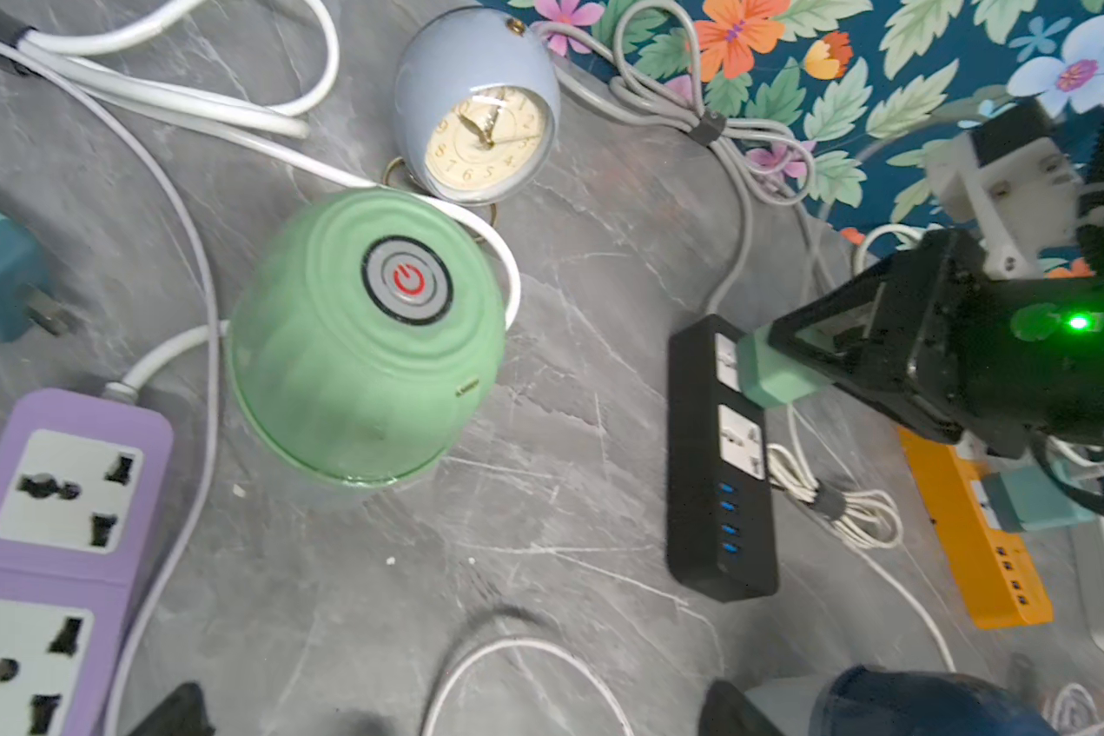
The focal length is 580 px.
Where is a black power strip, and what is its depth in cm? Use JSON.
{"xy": [721, 469], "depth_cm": 31.7}
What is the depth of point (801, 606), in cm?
35.1
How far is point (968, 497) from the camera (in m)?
0.430
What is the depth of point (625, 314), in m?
0.385
